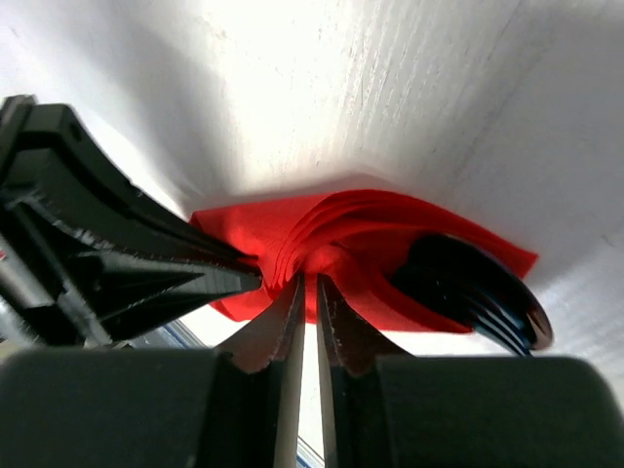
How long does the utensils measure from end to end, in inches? 1.9 in.
